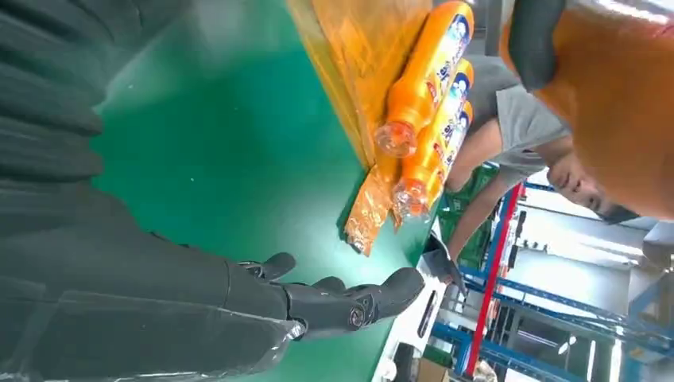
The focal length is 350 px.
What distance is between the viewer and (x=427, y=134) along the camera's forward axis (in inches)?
23.17

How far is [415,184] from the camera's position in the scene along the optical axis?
59.0 centimetres

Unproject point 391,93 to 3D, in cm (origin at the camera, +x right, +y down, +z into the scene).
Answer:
(8.1, -14.9, 51.3)

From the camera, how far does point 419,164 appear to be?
0.59 metres

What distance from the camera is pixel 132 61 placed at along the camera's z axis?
0.22m

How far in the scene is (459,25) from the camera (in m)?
0.53

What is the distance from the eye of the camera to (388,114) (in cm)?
52.9

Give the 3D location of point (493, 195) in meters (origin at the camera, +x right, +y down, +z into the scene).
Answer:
(0.510, 0.007, 1.122)

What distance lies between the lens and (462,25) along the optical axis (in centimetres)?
53.9

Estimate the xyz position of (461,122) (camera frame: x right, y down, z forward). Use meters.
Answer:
(0.233, -0.133, 0.645)

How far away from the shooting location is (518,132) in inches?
34.28

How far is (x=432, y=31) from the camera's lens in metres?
0.53

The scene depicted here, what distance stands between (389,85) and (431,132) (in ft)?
0.41
